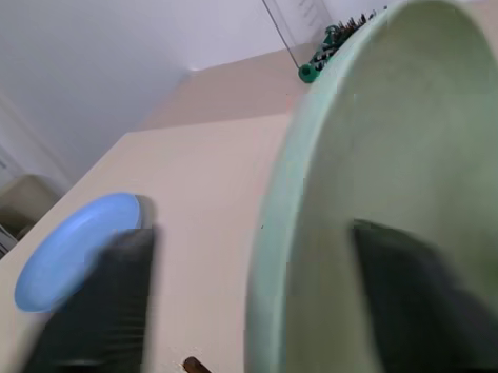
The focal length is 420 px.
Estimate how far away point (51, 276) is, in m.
0.552
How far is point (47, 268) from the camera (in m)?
0.567
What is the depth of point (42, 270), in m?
0.565
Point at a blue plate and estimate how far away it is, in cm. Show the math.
Position in the image: (61, 261)
Endpoints: (17, 306), (131, 195)
Size in pixels = sqrt((131 - 17)**2 + (306 - 195)**2) = 159 px
Real size ~ 19.9 cm
Distance = focal length * real size / size in pixels = 420 * 19.9 / 159 = 52.6 cm
